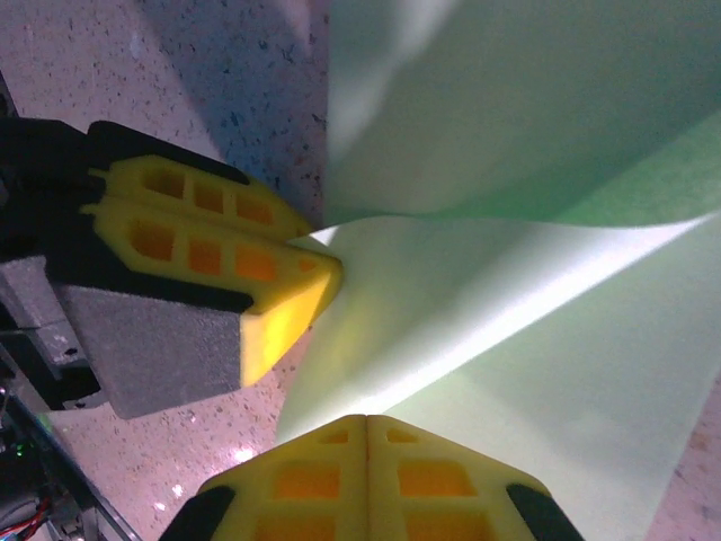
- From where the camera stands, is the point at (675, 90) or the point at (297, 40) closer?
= point at (675, 90)
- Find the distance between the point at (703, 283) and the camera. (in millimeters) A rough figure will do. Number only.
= 79
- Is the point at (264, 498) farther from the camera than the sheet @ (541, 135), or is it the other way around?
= sheet @ (541, 135)
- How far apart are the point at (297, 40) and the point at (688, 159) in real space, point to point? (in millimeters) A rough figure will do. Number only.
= 103
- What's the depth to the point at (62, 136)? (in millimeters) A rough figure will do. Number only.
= 100
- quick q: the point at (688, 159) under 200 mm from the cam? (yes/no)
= yes
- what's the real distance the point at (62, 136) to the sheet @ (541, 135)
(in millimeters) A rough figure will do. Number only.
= 106
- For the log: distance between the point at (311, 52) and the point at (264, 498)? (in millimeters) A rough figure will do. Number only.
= 114
